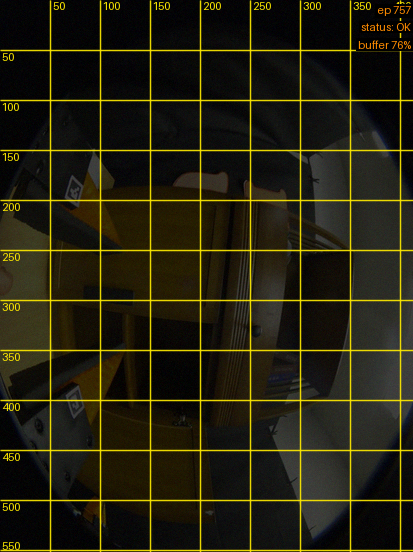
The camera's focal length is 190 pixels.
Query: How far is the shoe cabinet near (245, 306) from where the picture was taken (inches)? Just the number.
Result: 14.1
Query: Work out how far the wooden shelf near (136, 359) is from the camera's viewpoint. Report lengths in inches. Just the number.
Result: 16.1
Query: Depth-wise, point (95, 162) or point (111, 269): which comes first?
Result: point (111, 269)
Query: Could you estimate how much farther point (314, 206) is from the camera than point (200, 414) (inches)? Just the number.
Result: 23.7
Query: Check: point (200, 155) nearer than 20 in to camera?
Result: Nope
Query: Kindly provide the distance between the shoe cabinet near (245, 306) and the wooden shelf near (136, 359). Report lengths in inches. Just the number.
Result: 13.4
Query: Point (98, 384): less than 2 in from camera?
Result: Nope
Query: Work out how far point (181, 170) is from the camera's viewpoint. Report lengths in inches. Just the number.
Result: 34.5
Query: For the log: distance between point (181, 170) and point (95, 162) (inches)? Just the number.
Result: 21.2
